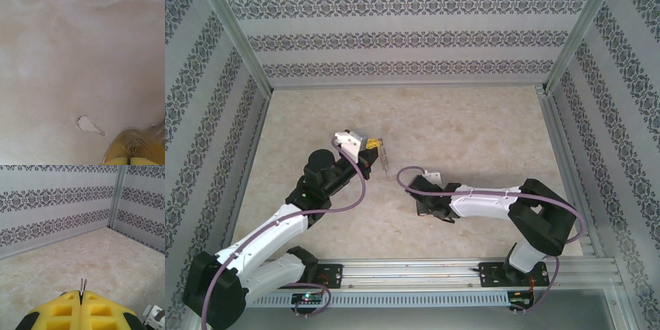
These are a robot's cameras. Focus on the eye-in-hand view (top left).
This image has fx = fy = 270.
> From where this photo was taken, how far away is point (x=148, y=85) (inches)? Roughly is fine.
4 inches
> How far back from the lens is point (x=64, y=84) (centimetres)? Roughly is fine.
11 centimetres
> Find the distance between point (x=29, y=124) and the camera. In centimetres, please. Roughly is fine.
11 centimetres
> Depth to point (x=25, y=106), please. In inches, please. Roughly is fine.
4 inches
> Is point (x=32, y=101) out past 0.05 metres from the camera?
yes
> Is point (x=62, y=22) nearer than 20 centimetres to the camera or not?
yes
